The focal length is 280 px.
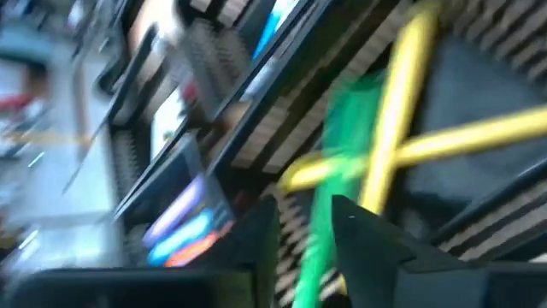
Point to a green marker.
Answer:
[321, 227]

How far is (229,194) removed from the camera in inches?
6.46

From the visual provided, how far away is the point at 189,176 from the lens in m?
0.210

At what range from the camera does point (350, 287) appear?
8.6 cm

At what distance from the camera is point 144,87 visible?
27.8 centimetres

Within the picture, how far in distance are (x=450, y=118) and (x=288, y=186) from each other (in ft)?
0.320

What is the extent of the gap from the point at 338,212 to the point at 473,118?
7.8 centimetres

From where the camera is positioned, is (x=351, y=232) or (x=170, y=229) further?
(x=170, y=229)

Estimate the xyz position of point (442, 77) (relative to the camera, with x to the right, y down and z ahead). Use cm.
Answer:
(7.7, -3.7, 12.7)

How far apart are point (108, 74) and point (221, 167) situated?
0.301 m

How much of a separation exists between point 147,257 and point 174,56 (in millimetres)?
187

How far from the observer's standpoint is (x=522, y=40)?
109 millimetres

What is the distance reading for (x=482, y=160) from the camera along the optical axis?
116 millimetres

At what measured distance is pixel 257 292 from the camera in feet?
0.211

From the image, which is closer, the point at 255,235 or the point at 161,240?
the point at 255,235

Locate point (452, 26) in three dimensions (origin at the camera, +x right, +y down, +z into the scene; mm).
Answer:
(80, -59, 124)

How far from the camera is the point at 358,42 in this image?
138 millimetres

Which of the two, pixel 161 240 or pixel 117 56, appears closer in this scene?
pixel 161 240
